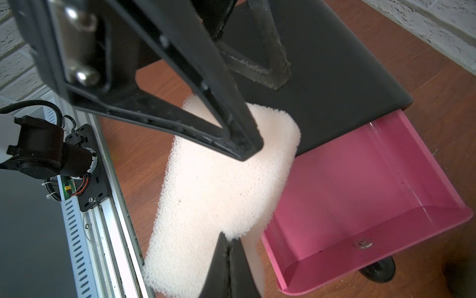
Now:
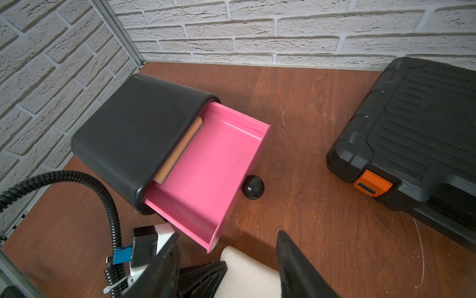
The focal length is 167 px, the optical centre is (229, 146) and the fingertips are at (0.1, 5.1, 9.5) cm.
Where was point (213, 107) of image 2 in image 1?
[391, 118]
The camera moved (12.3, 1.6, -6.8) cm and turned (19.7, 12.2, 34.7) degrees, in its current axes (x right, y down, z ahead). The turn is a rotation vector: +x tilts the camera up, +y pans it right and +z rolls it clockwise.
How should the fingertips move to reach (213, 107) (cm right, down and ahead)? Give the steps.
In image 1: (391, 118)
Lens distortion: small
Corrected for the turn = (391, 118) rotated by (-19.7, -12.2, -34.7) degrees = (307, 112)
Parallax in x = 307 - 213 = 94 px
Pixels from centre = 307 - 229 = 78 px
Depth = (focal length * move right - pixels from centre * move ahead) / parallax = (167 * 12.3 - 78 * (-6.8)) / 94 = (2054.1 - (-530.4)) / 94 = 2584.5 / 94 = 27.5 cm
Right of the camera ≈ -2.6 cm
Down from the camera ≈ -5.9 cm
Offset = (right, down, depth) - fingertips = (-2.6, -5.9, 27.5) - (0.1, 5.1, 9.5) = (-2.7, -11.0, 18.0) cm
Would the fingertips close on that exact spot? no
